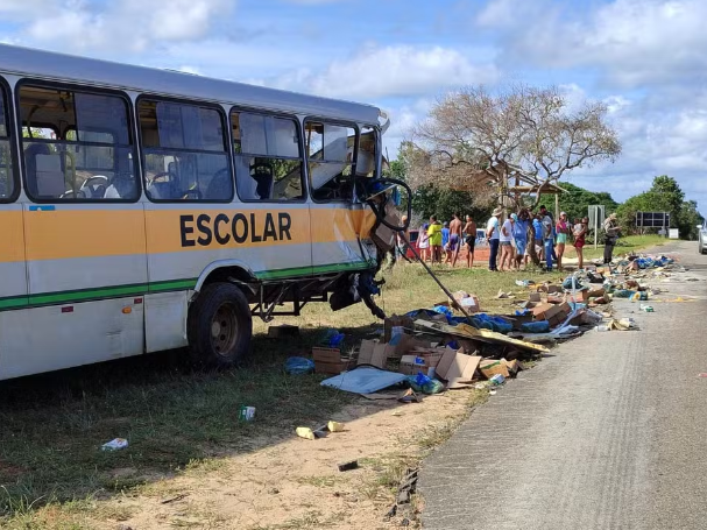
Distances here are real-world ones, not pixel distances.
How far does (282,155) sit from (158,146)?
1955mm

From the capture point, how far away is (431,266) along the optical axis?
26.1 meters

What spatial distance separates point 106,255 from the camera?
7552mm

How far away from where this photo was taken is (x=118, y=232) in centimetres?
768

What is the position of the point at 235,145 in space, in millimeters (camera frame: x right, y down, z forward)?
(-1314, -1341, 9172)

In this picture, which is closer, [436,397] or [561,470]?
[561,470]

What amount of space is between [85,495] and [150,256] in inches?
128

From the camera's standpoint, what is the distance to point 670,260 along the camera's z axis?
2834cm

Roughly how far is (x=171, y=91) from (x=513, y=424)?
4.69m

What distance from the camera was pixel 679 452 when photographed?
6.14m

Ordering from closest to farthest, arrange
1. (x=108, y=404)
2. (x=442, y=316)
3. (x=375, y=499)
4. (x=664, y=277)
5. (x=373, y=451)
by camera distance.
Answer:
(x=375, y=499) → (x=373, y=451) → (x=108, y=404) → (x=442, y=316) → (x=664, y=277)

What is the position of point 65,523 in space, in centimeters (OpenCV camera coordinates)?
(-165, 148, 471)

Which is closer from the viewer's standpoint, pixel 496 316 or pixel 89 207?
pixel 89 207

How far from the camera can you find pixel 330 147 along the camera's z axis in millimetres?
10713

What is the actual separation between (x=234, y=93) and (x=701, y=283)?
1522cm

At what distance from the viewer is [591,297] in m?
15.8

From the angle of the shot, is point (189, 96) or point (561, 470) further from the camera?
point (189, 96)

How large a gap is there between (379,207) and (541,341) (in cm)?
286

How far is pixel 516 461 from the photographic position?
601cm

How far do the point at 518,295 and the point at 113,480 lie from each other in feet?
42.0

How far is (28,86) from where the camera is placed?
7.00 metres

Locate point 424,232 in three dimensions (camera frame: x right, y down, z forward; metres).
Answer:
(2.52, -1.16, 29.05)

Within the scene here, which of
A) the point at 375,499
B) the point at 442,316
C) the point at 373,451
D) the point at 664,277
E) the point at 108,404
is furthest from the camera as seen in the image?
the point at 664,277
